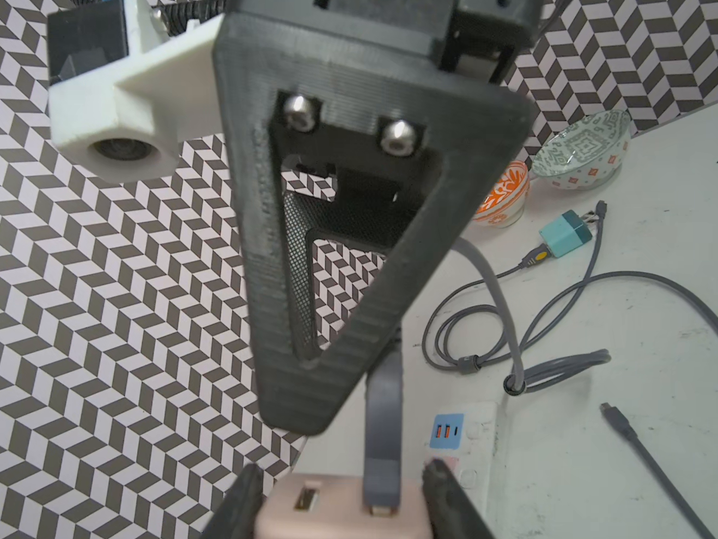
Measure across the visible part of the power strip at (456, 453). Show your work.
True size ≈ 7.2 cm
Edges: (426, 449), (493, 459)
Size in pixels = √((493 − 426)² + (459 − 449)²) = 68 px
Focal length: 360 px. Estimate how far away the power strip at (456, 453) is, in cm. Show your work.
Distance from the camera = focal length × true size / size in pixels = 360 × 7.2 / 68 = 38.1 cm
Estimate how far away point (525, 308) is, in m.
0.434
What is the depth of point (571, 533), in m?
0.267
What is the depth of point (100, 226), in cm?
48.8
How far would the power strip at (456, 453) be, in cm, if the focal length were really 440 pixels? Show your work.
Distance from the camera = focal length × true size / size in pixels = 440 × 7.2 / 68 = 46.6 cm
